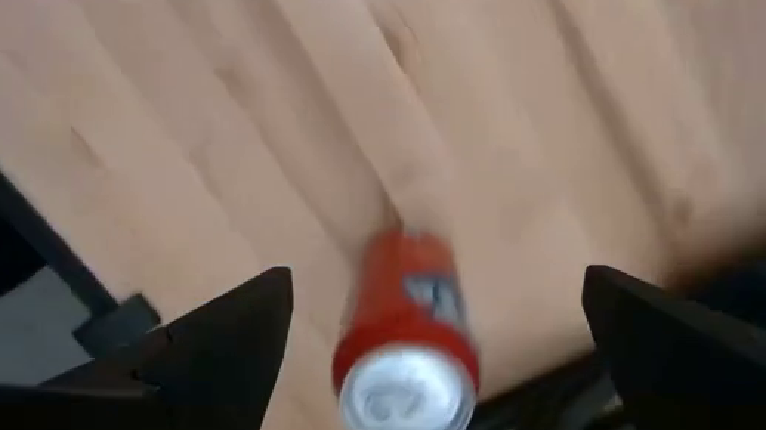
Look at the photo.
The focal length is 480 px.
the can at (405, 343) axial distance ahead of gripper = 6 cm
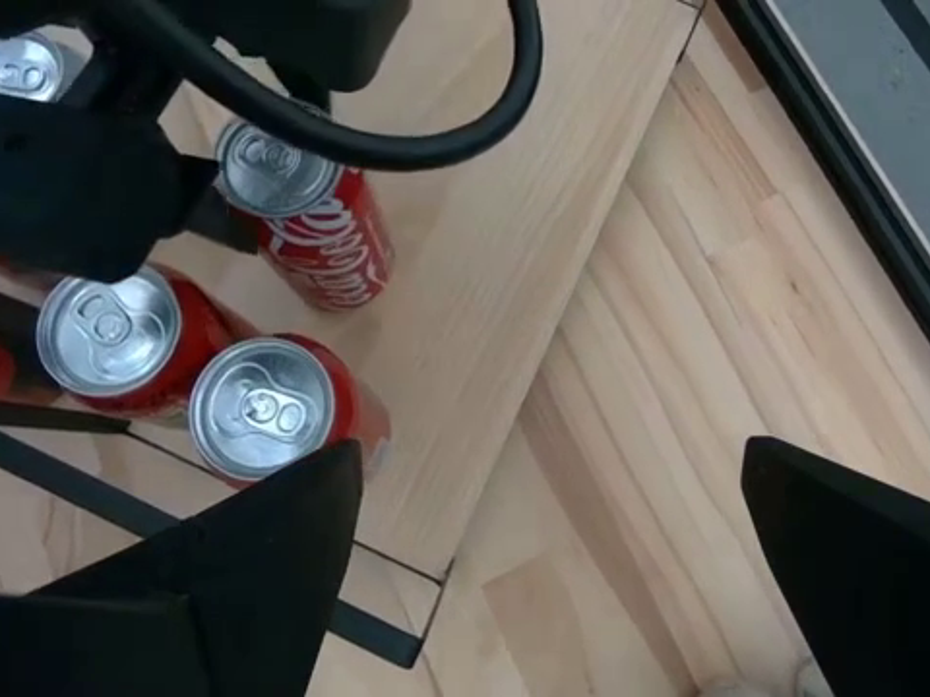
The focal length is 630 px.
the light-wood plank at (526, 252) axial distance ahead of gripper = 29 cm
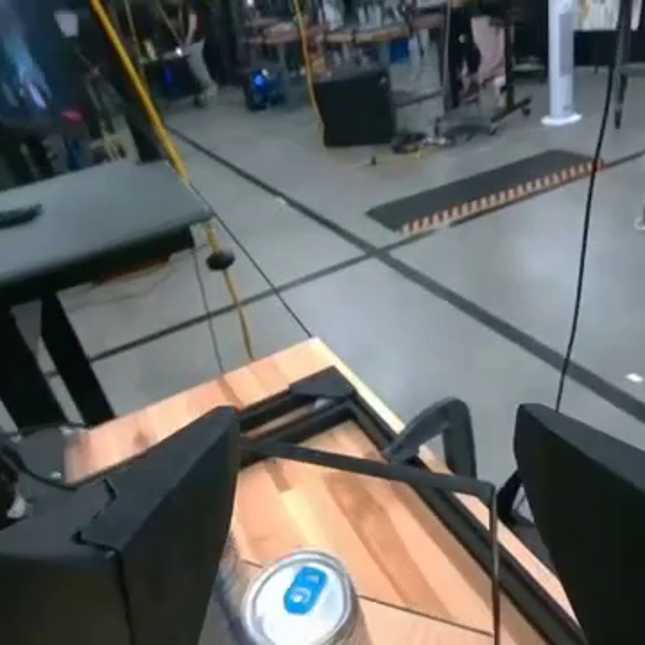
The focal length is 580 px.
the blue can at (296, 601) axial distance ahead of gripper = 11 cm
